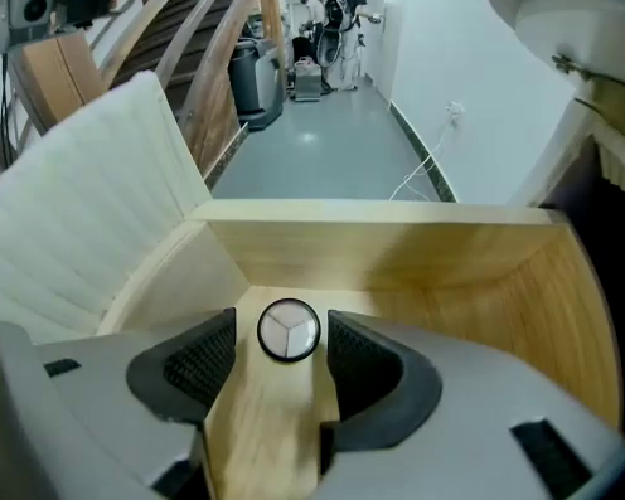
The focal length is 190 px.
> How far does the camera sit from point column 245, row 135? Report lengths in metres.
1.198
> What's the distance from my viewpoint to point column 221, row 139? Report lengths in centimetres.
91.4
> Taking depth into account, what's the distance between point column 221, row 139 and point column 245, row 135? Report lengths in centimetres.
35.3
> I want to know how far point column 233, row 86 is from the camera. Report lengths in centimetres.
96.8
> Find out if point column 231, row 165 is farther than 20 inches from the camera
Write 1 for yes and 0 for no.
1
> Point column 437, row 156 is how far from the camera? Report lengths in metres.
1.000
